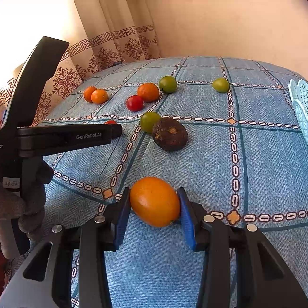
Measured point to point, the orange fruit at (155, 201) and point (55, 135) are 85mm apart.
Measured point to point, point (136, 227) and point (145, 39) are 1212mm apart.
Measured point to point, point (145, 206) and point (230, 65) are 437mm apart.
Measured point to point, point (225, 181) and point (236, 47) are 1133mm apart.
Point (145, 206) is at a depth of 101mm.
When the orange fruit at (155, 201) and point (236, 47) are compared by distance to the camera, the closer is the orange fruit at (155, 201).
